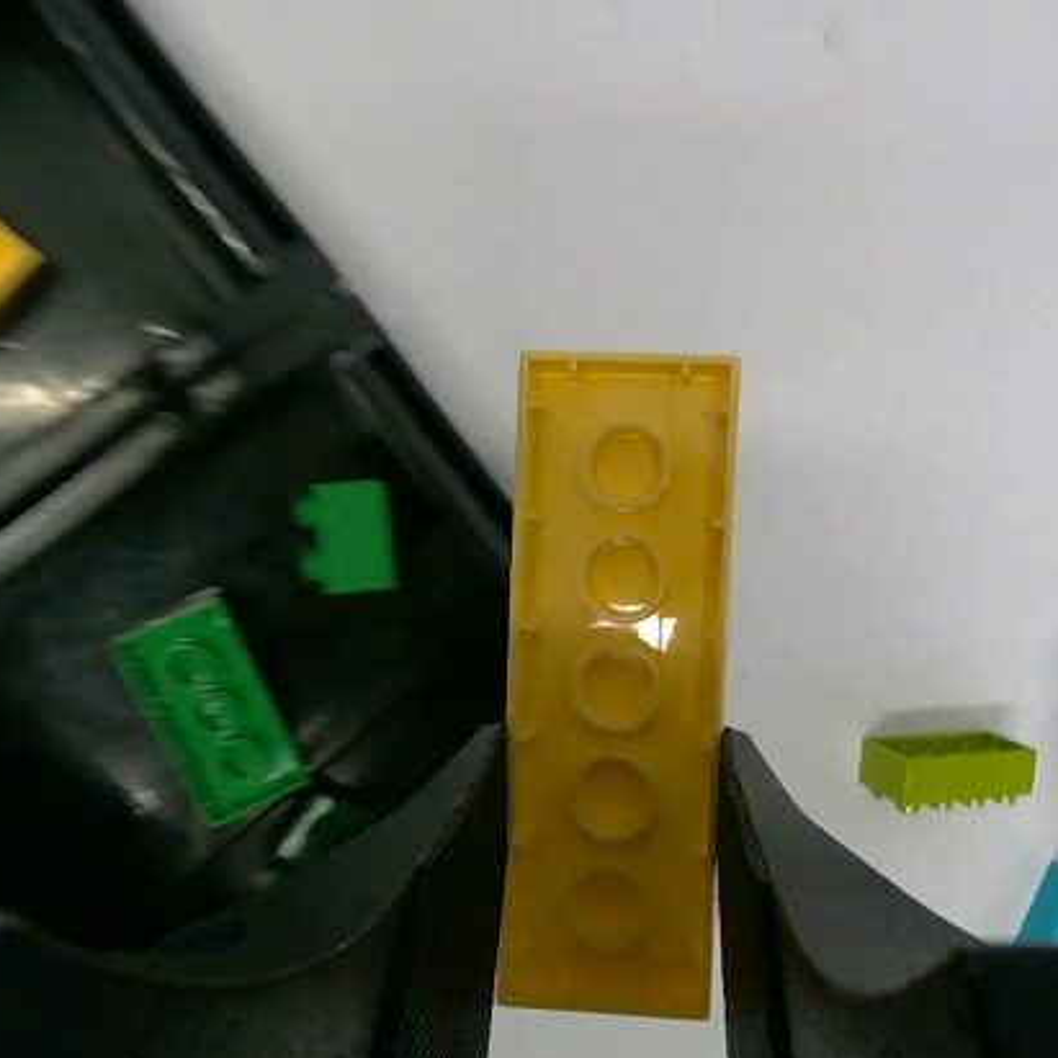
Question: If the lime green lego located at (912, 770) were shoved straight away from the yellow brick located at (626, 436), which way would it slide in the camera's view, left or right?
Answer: Right

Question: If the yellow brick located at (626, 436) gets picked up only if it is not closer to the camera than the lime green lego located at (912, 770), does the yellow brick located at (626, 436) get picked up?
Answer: No

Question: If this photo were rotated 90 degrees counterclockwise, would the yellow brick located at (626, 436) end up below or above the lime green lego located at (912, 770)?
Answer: Below

